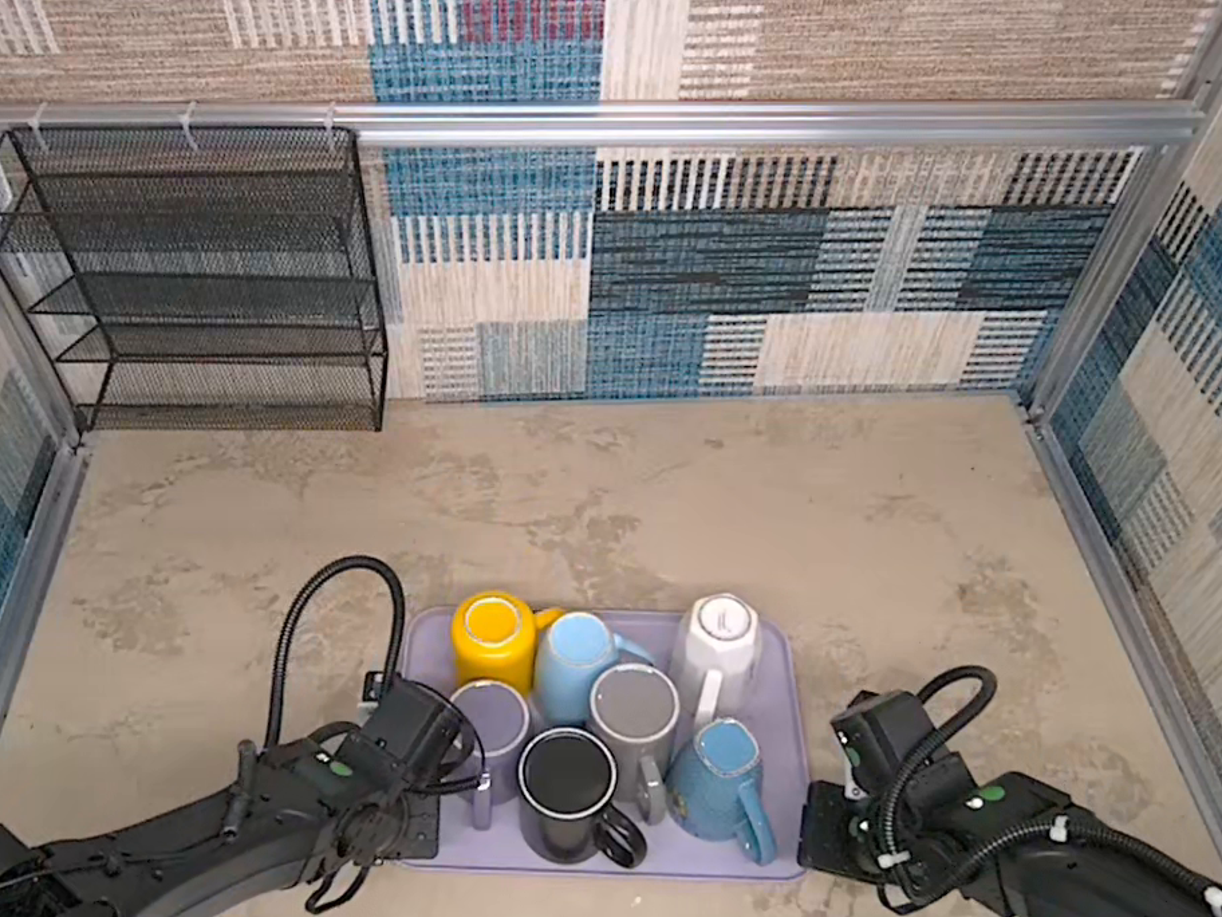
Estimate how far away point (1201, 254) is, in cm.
98.0
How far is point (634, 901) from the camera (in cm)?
86.6
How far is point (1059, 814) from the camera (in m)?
0.61
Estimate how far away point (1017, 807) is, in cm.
63.0
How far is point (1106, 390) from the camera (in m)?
1.15
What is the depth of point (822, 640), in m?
1.03
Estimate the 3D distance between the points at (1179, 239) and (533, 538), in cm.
71.8
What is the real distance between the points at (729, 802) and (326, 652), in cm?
42.2
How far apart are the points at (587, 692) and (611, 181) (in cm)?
52.7
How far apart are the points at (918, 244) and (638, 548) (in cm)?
45.4
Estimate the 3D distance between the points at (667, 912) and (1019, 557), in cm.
55.5
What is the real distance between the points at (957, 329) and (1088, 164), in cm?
22.8
